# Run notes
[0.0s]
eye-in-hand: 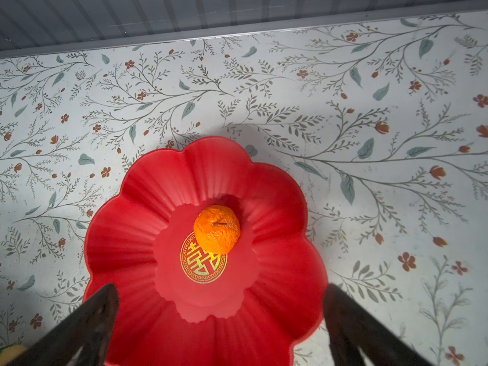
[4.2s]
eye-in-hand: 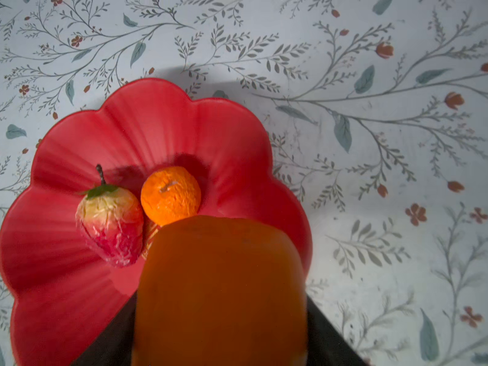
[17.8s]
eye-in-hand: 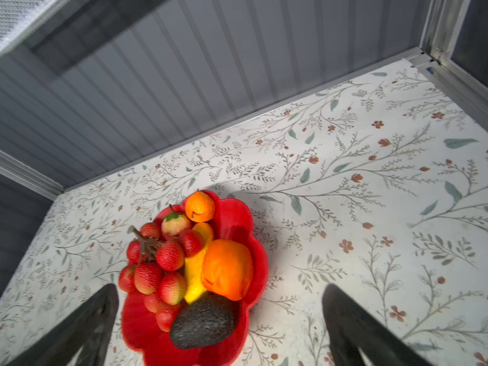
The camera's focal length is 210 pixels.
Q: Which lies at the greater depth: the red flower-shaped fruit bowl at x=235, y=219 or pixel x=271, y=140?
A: pixel x=271, y=140
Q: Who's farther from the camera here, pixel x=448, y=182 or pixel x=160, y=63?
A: pixel x=160, y=63
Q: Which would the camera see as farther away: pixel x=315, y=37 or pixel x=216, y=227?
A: pixel x=315, y=37
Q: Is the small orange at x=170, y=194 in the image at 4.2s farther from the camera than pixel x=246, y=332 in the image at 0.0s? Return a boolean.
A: false
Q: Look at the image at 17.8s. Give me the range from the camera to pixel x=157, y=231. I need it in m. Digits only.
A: 0.347
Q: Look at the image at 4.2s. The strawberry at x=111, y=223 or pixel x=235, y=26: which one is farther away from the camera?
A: pixel x=235, y=26
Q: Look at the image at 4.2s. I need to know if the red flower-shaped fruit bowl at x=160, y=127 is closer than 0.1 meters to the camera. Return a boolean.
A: false
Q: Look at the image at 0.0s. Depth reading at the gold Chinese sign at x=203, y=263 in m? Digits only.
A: 0.248
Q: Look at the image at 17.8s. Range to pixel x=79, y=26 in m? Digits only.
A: 0.371
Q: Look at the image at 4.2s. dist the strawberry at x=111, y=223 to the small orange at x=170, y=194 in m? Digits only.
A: 0.054
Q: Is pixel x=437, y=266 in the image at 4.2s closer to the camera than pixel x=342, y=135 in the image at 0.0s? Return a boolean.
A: true
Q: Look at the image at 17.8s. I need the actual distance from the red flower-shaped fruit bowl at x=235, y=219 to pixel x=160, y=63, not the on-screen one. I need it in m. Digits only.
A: 0.366
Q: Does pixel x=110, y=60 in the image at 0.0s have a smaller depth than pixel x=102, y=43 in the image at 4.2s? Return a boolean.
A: false
